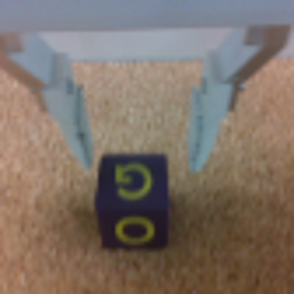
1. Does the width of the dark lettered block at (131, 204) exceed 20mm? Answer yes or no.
yes
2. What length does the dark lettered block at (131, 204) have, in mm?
46mm
